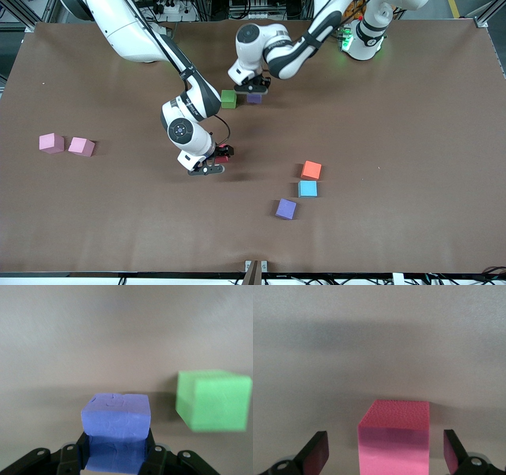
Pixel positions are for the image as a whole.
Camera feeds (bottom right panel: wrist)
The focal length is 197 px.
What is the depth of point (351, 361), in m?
0.216
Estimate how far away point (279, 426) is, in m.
0.246
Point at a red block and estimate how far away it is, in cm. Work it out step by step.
Location: (395, 439)
Edge pixels: (358, 441), (429, 441)
Span in pixels = 429 - 358 = 71 px
True span: about 5.9 cm
Depth = focal length * true span / span in pixels = 197 * 5.9 / 71 = 16.4 cm
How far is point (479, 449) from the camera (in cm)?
21.6
